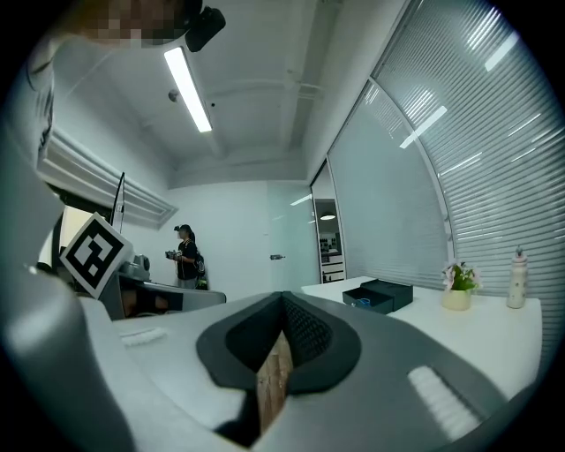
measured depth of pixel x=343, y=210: 1.528m
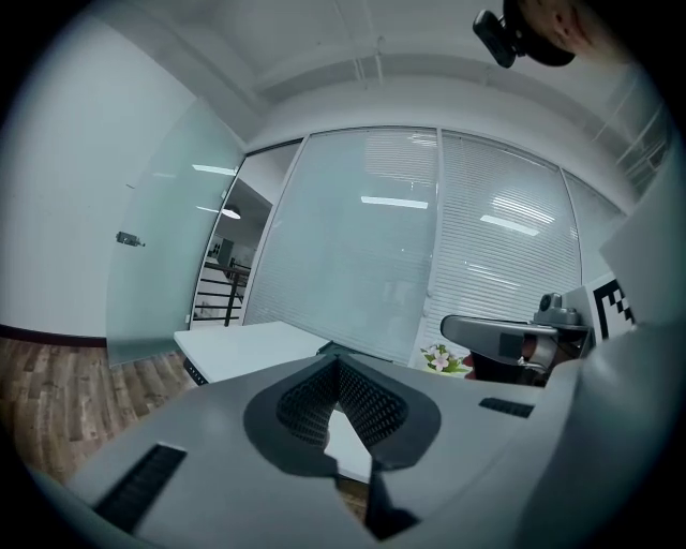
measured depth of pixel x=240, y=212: 3.407m
